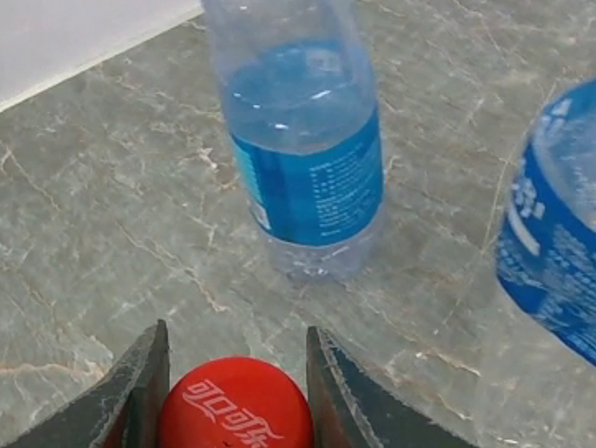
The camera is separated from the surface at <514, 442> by 27 cm.
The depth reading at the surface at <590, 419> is 28 cm.
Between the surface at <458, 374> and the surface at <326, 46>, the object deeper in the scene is the surface at <458, 374>.
